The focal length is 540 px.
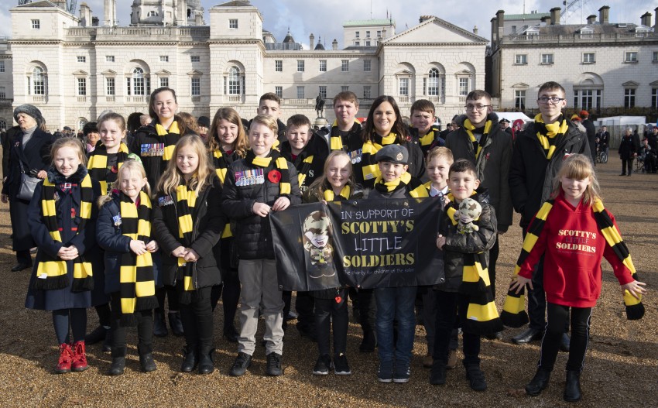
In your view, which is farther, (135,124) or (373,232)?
(135,124)

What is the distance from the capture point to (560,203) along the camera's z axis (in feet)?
13.5

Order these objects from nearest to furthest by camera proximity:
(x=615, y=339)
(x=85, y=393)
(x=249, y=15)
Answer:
1. (x=85, y=393)
2. (x=615, y=339)
3. (x=249, y=15)

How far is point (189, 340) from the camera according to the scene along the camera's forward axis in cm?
456

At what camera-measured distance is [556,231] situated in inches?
161

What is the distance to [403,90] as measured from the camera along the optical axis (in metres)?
61.3

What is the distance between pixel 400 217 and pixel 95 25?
273 feet

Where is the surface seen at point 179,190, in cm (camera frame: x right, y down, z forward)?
(-125, -11, 452)

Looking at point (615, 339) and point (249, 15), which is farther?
point (249, 15)

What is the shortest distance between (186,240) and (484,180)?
294cm

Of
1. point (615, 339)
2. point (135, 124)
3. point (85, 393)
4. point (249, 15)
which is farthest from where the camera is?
point (249, 15)

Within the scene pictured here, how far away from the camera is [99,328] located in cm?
522

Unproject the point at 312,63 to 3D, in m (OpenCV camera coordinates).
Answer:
(-2.01, -16.90, 64.94)

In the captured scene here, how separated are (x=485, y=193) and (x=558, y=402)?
5.38ft

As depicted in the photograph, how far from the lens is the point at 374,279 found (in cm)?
446

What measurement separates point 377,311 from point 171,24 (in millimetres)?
80372

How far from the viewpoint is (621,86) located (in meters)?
60.4

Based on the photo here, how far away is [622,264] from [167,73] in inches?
2481

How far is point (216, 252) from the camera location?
4715mm

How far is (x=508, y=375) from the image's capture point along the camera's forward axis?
14.3 ft

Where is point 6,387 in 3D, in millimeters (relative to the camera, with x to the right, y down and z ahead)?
(-2474, 1408, 4133)

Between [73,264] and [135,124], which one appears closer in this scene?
[73,264]

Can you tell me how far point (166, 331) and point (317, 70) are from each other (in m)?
62.0
